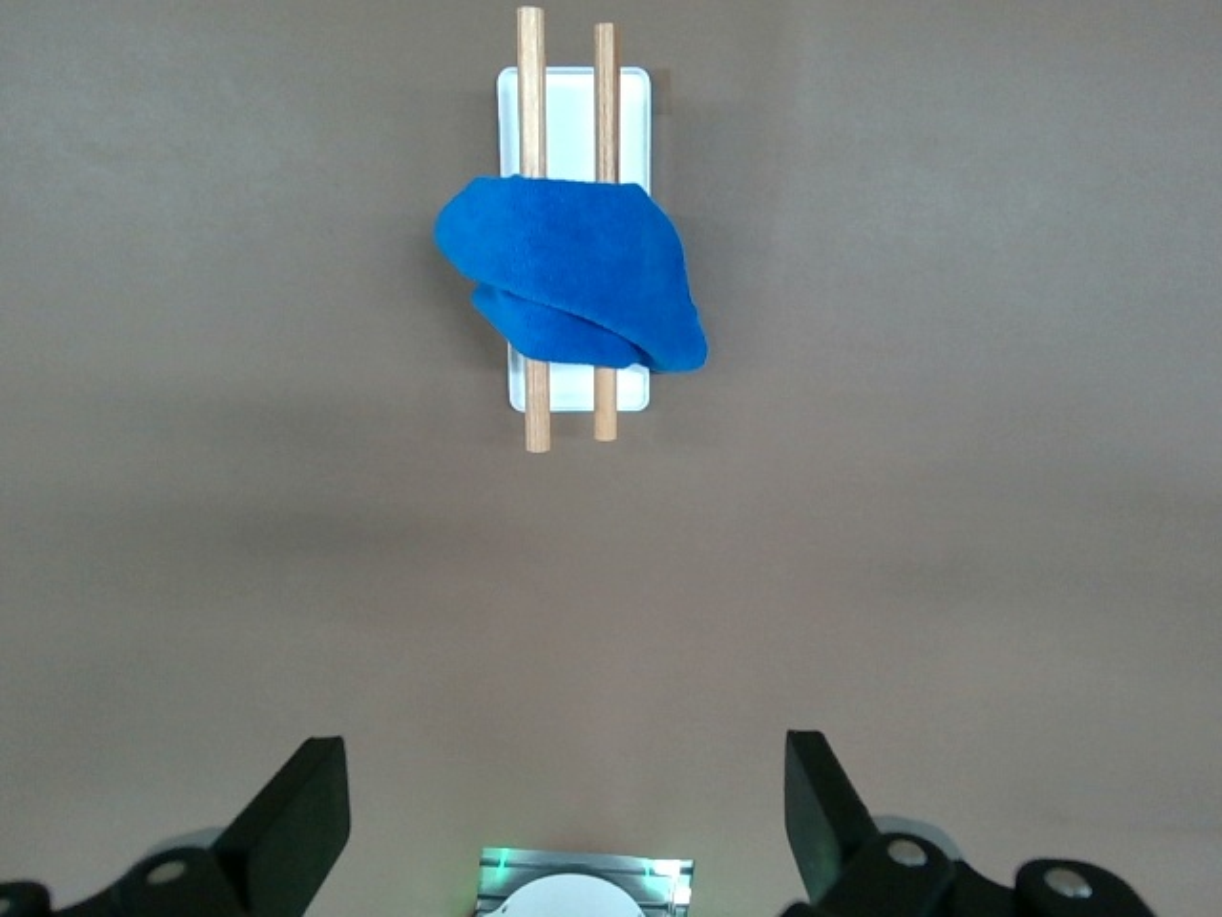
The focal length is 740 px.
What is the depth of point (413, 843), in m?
0.662
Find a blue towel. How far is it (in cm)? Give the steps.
Location: (575, 262)
Edges: (566, 362), (578, 183)
Apparent size = √((578 - 566)² + (362 - 183)²) = 179 px
True size ≈ 9.7 cm
Depth = focal length · true size / apparent size = 740 · 9.7 / 179 = 40.1 cm
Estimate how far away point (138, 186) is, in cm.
52.2
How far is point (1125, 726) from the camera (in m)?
0.641
